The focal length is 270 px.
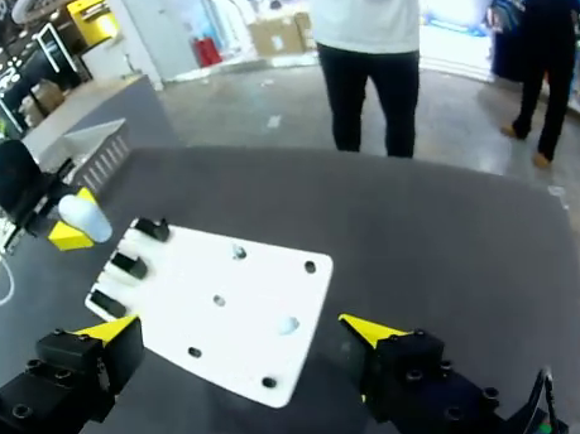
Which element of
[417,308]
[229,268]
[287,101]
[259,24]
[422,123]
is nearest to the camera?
[417,308]

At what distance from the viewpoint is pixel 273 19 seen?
2.339 metres

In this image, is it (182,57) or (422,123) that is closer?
(422,123)

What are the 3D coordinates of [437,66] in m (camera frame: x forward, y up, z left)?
(2.236, 1.619, -1.661)

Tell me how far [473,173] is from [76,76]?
19.898ft

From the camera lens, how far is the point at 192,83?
9.605ft

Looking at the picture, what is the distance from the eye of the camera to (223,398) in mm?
202

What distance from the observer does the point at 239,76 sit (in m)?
2.724

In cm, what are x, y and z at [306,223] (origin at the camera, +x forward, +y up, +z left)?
(31.7, -0.8, -1.9)

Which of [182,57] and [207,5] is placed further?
[182,57]

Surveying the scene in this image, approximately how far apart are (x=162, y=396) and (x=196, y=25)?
3.743 meters

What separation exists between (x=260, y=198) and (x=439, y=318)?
261 mm

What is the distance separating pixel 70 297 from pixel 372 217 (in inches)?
17.61

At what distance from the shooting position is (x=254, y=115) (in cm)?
199.7

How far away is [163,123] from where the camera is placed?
48.90 inches

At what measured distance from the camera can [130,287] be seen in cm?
29.0

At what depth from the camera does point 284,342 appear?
8.87 inches

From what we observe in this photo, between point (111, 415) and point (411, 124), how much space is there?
1129 millimetres

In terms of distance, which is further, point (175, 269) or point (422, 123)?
point (422, 123)

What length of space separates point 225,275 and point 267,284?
1.95 inches

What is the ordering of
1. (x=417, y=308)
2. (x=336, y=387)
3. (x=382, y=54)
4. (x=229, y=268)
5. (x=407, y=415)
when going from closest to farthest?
(x=407, y=415) → (x=336, y=387) → (x=417, y=308) → (x=229, y=268) → (x=382, y=54)

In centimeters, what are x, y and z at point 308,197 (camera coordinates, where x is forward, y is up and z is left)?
(34.3, 2.5, -2.4)

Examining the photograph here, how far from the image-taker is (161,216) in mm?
369
